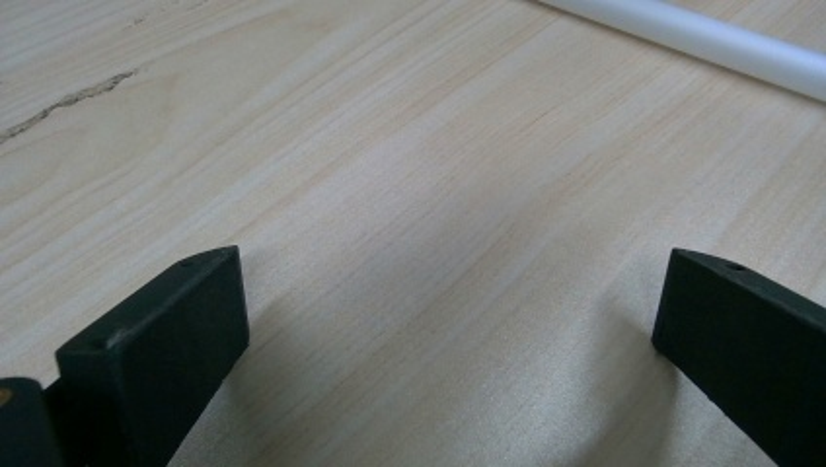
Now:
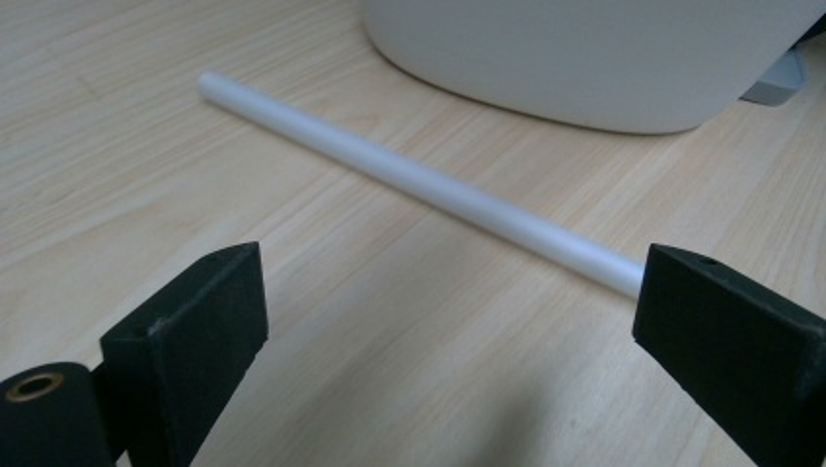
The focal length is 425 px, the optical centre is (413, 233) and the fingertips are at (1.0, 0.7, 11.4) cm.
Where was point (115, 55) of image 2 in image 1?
out of view
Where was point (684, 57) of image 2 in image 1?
out of view
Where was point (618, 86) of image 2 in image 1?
out of view
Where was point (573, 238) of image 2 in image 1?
[728, 28]
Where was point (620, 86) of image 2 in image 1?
out of view
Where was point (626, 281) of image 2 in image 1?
[785, 71]
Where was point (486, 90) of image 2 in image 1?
out of view
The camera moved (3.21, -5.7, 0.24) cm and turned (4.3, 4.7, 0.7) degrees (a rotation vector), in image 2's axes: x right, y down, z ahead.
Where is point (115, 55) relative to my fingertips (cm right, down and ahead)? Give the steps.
Same point in image 1: out of view, so can't triangulate
Estimated depth ~ 18.5 cm
Right of the camera ~ -13.1 cm
Down from the camera ~ -7.9 cm
From the fingertips = (right, down, depth) - fingertips = (-13.1, -7.9, 18.5) - (1.0, 0.7, 11.4) = (-14.1, -8.6, 7.1) cm
Between the fingers? no
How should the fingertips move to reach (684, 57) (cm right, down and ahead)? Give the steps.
Same point in image 1: out of view, so can't triangulate
Estimated depth ~ 14.9 cm
Right of the camera ~ 9.6 cm
Down from the camera ~ -6.3 cm
From the fingertips = (right, down, depth) - fingertips = (9.6, -6.3, 14.9) - (1.0, 0.7, 11.4) = (8.6, -7.0, 3.5) cm
Between the fingers? no
